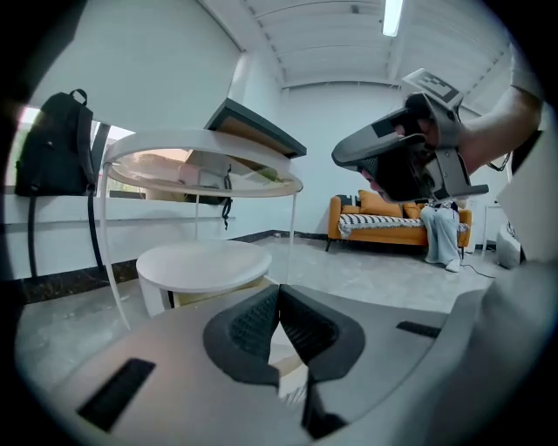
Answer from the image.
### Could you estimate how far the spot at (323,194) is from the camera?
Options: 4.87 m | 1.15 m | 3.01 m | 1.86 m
1.86 m

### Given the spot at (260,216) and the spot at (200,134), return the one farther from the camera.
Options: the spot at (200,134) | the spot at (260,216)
the spot at (260,216)

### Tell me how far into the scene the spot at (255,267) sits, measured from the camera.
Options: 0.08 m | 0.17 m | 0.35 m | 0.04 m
0.35 m

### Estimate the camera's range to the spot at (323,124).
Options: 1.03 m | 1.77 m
1.77 m

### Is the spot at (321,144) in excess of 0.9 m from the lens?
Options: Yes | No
Yes

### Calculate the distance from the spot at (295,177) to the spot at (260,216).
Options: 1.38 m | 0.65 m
1.38 m

